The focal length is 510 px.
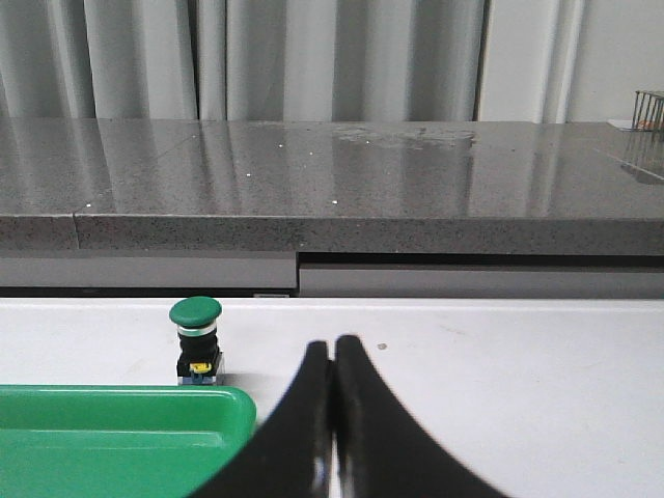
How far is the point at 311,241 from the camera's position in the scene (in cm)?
52.8

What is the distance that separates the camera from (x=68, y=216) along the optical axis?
0.521 meters

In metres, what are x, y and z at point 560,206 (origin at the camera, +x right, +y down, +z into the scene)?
(0.251, -0.032, 0.555)

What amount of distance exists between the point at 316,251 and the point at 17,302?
1.080 ft

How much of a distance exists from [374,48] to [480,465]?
3.007 ft

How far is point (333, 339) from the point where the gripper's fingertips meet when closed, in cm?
37.7

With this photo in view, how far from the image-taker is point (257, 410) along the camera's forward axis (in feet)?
1.304

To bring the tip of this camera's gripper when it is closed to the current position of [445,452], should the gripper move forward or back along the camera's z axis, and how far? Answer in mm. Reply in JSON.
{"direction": "back", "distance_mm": 45}

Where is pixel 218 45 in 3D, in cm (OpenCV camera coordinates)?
(-22.2, -38.7, 103.7)

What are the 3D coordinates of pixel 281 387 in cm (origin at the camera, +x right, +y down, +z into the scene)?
(-3.9, 12.4, 42.3)

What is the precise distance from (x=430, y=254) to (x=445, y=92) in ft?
2.121

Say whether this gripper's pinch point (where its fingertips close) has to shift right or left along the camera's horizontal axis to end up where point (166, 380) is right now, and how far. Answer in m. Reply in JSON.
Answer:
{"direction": "left", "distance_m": 0.139}

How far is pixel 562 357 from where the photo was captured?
0.465 metres

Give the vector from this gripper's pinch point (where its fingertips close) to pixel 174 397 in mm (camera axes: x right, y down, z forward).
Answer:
(-115, 85, 258)

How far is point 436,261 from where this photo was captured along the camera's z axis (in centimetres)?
55.8

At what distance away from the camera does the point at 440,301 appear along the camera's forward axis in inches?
21.87

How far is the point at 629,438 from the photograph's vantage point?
37.3cm

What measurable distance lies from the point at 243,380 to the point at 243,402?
6.3cm

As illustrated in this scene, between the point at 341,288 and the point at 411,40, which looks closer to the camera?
the point at 341,288

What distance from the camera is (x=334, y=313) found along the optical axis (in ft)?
1.752

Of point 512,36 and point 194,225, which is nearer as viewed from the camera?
point 194,225

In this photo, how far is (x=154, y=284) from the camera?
56.3 centimetres

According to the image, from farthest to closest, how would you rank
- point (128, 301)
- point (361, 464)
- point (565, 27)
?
1. point (565, 27)
2. point (128, 301)
3. point (361, 464)

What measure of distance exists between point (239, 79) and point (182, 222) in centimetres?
62.4

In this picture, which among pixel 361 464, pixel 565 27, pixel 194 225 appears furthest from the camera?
pixel 565 27

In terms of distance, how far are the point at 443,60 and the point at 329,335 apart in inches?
30.83

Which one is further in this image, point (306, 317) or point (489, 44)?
point (489, 44)
